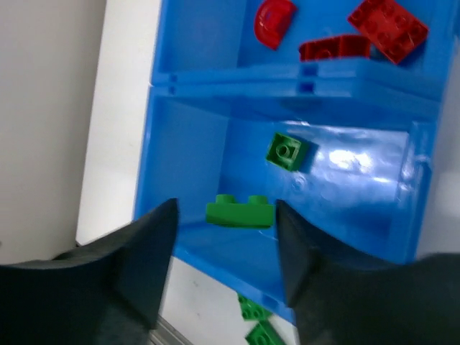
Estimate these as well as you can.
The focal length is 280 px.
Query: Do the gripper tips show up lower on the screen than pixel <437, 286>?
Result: No.
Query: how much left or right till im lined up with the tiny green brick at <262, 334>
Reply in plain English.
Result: 35 millimeters right, roughly.
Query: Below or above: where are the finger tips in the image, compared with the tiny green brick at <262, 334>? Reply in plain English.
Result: The finger tips appear above the tiny green brick at <262, 334> in the image.
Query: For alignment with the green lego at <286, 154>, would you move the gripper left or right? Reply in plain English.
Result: I'm going with right.
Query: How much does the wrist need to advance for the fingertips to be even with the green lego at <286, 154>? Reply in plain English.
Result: Still 115 millimeters.
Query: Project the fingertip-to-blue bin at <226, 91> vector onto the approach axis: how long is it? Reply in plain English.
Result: Roughly 104 millimeters ahead of the tips.
